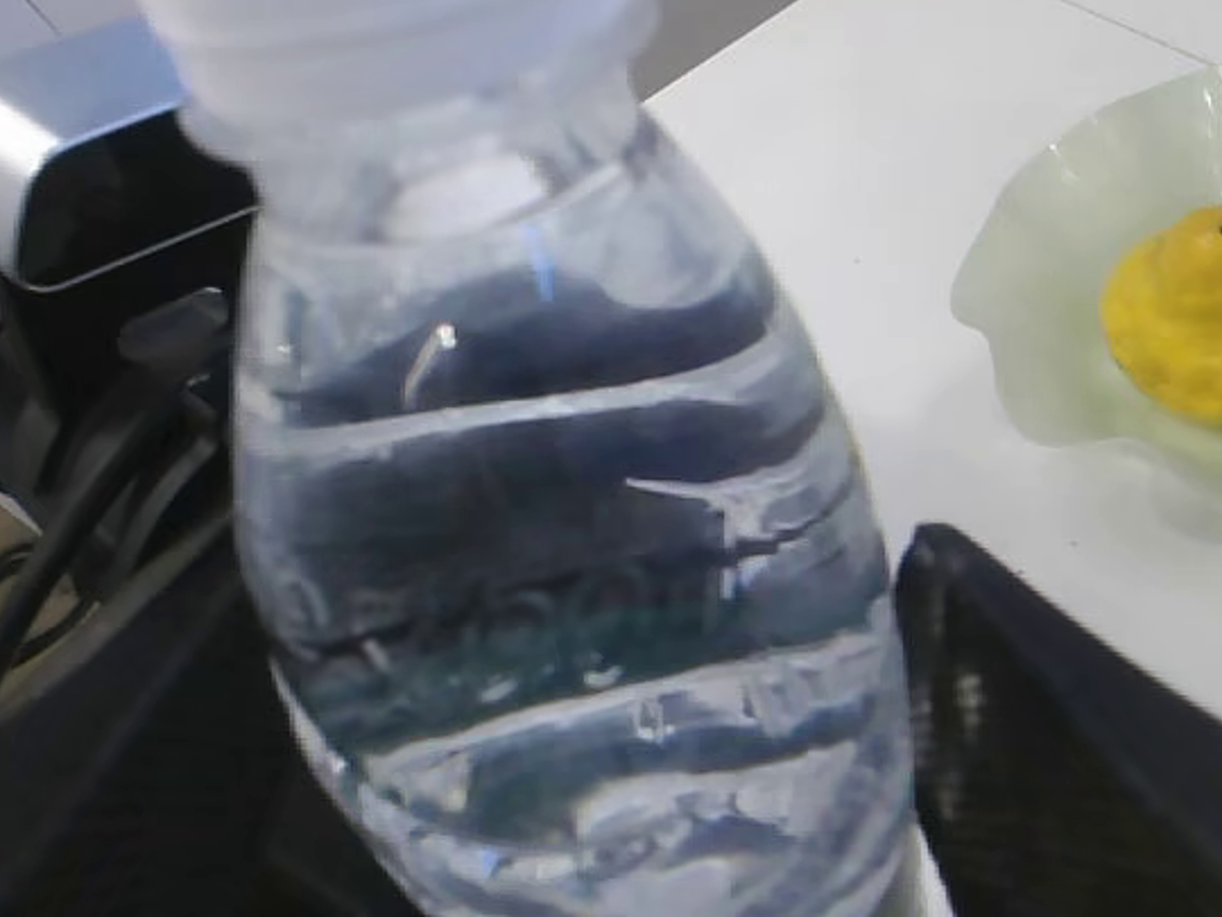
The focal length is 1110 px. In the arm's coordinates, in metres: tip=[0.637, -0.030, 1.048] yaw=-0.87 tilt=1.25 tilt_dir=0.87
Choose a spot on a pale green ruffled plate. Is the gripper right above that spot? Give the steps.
Pale green ruffled plate: pixel (1044, 284)
Spot straight below the gripper: below the picture
Offset right in the picture ~ 0.086 m
Offset up in the picture ~ 0.262 m
Picture right, in the arm's axes = (cos(yaw), sin(yaw)) = (cos(-0.87), sin(-0.87)) = (0.645, -0.764)
Picture up, in the arm's axes = (-sin(yaw), cos(yaw)) = (0.764, 0.645)
Move = offset right * picture right + offset up * picture up = 0.086 * (0.645, -0.764) + 0.262 * (0.764, 0.645) = (0.256, 0.103) m
Goal = tip + move = (0.637, -0.030) + (0.256, 0.103) = (0.893, 0.073) m
Distance to move = sqrt(0.256**2 + 0.103**2) = 0.276 m
Lined up (within 0.02 m)? 0.276 >= 0.02, so no
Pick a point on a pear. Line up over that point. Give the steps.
Pear: pixel (1207, 315)
Spot straight below the gripper: below the picture
Offset right in the picture ~ 0.124 m
Offset up in the picture ~ 0.194 m
Picture right, in the arm's axes = (cos(yaw), sin(yaw)) = (cos(-0.87), sin(-0.87)) = (0.645, -0.764)
Picture up, in the arm's axes = (-sin(yaw), cos(yaw)) = (0.764, 0.645)
Move = offset right * picture right + offset up * picture up = 0.124 * (0.645, -0.764) + 0.194 * (0.764, 0.645) = (0.228, 0.030) m
Goal = tip + move = (0.637, -0.030) + (0.228, 0.030) = (0.865, 0.000) m
Distance to move = sqrt(0.228**2 + 0.030**2) = 0.230 m
Lined up before the move (within 0.02 m)? 0.230 >= 0.02, so no
